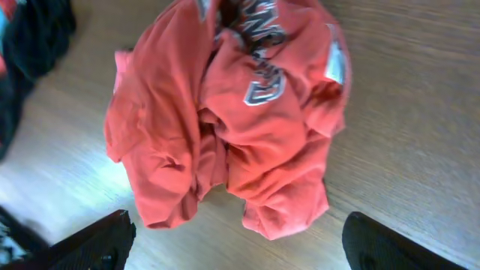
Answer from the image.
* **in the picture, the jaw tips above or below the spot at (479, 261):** above
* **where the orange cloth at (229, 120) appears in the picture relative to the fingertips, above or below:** above
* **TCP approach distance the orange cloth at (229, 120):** 11.7 cm
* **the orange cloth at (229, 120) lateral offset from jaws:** left: 0.8 cm
